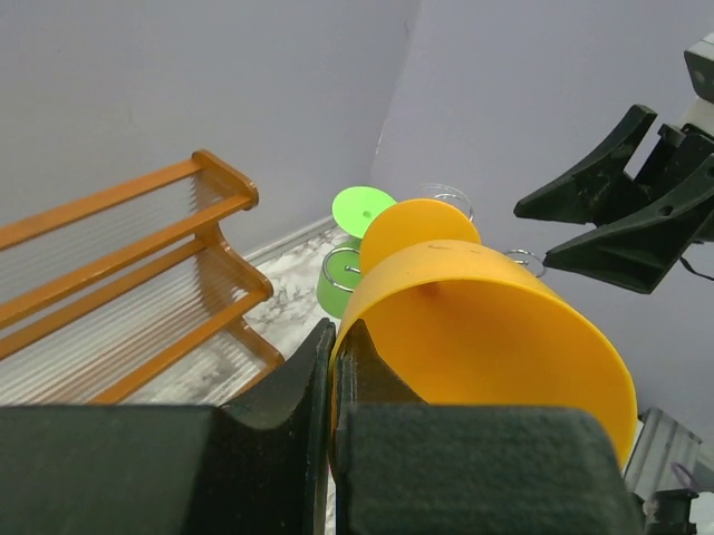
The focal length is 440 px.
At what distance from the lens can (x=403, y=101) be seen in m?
0.90

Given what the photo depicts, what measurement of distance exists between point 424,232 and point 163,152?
0.47 metres

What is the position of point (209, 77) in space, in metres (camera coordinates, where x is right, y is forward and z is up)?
(-0.199, 0.570, 0.257)

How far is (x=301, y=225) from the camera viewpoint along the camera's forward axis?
0.94 metres

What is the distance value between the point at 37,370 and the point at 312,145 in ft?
1.82

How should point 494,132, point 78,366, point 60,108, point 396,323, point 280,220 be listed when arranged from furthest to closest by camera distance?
1. point 280,220
2. point 494,132
3. point 78,366
4. point 60,108
5. point 396,323

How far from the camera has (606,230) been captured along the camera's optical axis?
11.90 inches

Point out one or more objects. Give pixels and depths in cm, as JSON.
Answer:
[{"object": "orange bowl", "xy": [491, 336], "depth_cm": 17.9}]

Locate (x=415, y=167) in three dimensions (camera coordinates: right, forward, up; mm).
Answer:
(118, 949, 229)

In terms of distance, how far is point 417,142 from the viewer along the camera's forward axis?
918mm

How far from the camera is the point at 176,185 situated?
1.739ft

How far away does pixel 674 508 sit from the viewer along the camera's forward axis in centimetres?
52.9

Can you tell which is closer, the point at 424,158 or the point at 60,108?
the point at 60,108

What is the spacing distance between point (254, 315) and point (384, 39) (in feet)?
1.77

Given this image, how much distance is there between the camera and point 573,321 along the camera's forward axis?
135 mm

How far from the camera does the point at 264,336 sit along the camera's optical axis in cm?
73.4

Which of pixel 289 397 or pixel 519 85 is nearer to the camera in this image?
pixel 289 397

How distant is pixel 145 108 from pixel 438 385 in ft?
1.72
